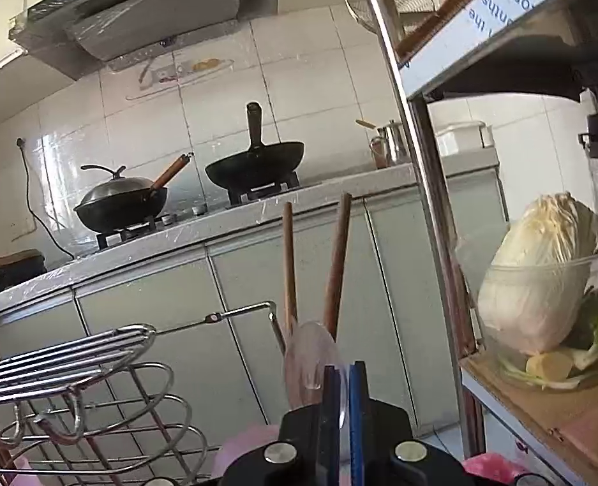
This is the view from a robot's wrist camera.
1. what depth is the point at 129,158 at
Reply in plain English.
Depth: 143.1 cm.
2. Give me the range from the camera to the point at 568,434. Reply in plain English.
Estimated at 25.5 cm.
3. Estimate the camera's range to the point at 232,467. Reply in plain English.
7.2 cm from the camera.
